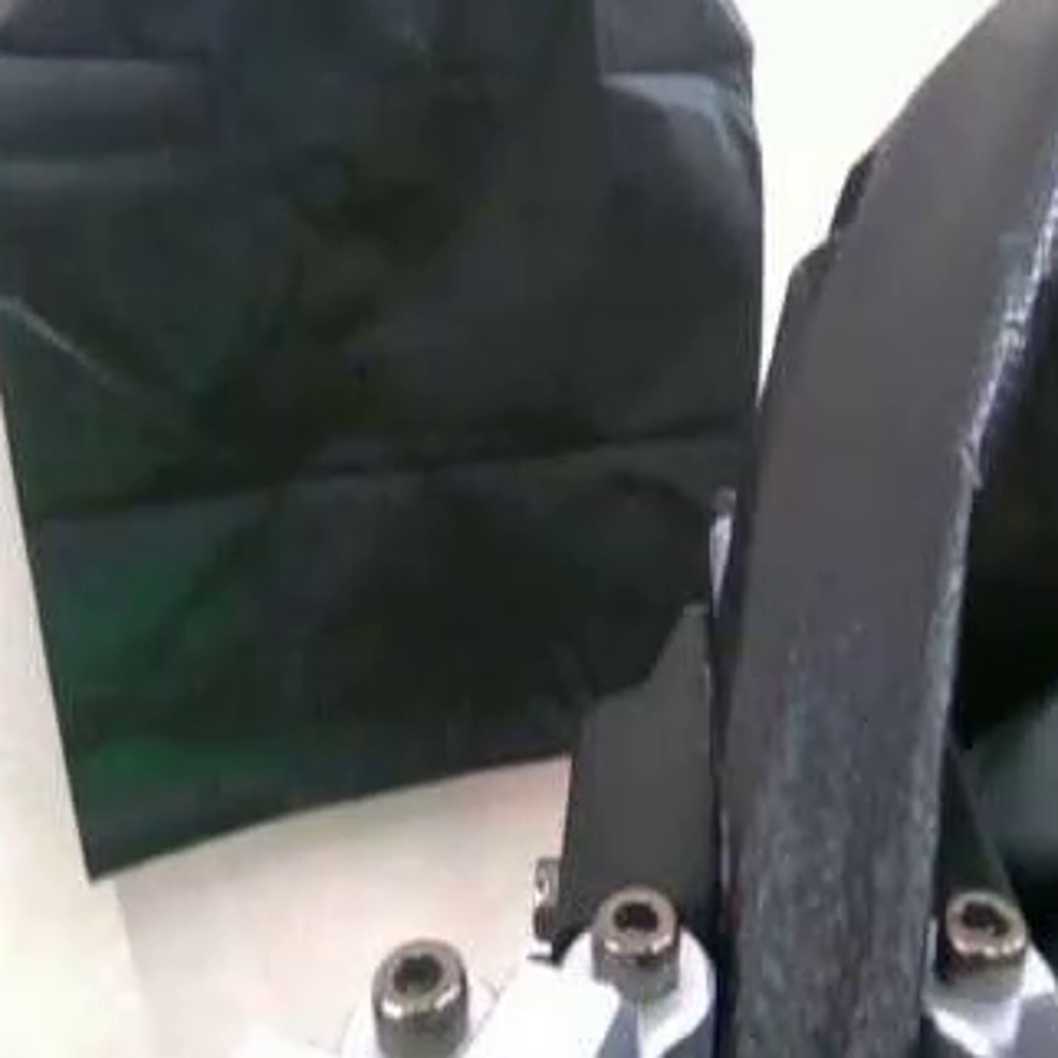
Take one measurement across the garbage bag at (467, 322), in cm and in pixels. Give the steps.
True size ≈ 30.3 cm
Edges: (0, 389), (758, 281)
Size in pixels = √((758 - 0)² + (389 - 281)²) = 766 px
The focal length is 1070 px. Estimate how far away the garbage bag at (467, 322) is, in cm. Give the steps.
Distance from the camera = focal length × true size / size in pixels = 1070 × 30.3 / 766 = 42.3 cm
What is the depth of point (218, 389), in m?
0.402
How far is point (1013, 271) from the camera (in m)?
0.101
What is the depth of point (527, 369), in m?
0.450
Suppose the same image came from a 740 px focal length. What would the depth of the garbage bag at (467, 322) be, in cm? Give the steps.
Distance from the camera = focal length × true size / size in pixels = 740 × 30.3 / 766 = 29.3 cm
